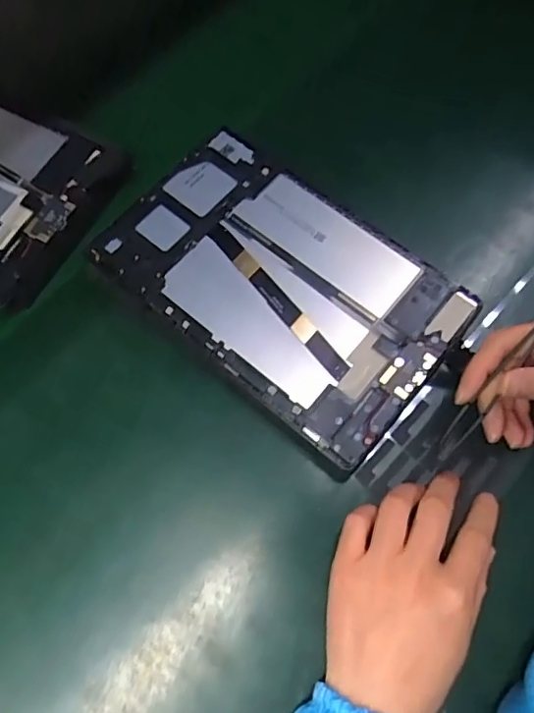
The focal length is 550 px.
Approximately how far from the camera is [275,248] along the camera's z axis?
0.39m

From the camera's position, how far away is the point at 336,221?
40.0 cm

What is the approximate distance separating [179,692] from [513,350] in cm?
27.8

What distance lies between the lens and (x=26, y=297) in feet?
1.32

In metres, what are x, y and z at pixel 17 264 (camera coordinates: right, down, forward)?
(-0.181, -0.067, 0.402)

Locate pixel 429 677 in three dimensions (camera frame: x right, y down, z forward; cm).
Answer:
(8.2, 16.3, 28.1)

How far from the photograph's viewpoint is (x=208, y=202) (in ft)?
1.34

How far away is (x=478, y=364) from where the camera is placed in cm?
33.3

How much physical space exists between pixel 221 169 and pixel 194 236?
0.06 meters

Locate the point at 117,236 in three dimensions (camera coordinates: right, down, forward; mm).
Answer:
(-107, -86, 397)

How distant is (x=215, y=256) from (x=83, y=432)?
0.15 meters

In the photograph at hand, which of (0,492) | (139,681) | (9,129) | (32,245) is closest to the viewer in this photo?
(139,681)

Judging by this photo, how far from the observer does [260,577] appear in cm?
34.2

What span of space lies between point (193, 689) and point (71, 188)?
353mm

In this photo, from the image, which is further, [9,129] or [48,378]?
[9,129]

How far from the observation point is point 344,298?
1.230 ft

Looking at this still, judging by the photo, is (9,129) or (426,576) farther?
(9,129)

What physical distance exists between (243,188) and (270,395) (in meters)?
0.16

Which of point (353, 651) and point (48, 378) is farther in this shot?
point (48, 378)

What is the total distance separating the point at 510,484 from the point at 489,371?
9.0 centimetres

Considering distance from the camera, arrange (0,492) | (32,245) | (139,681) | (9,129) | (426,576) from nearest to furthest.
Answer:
(426,576)
(139,681)
(0,492)
(32,245)
(9,129)

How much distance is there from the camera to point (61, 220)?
409 millimetres

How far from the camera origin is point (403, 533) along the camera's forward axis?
0.31 m
